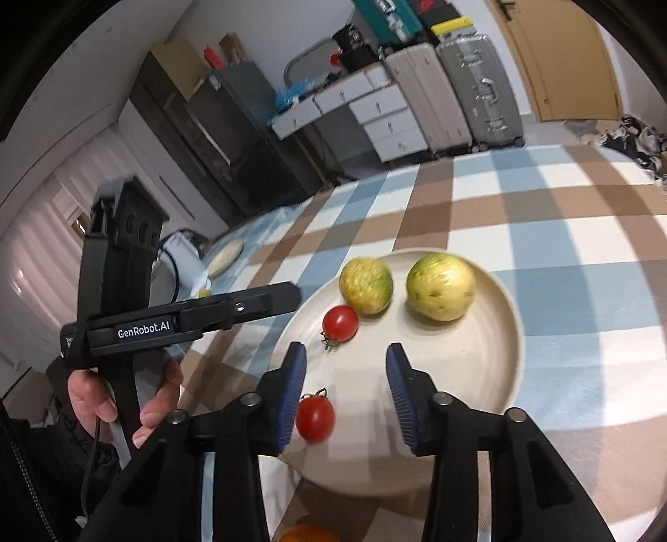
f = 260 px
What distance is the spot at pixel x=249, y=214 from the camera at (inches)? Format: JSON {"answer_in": 100.9}
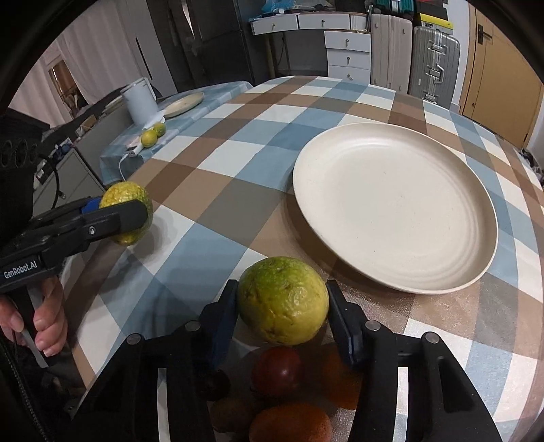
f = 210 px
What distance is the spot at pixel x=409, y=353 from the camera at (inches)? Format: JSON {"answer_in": 2.4}
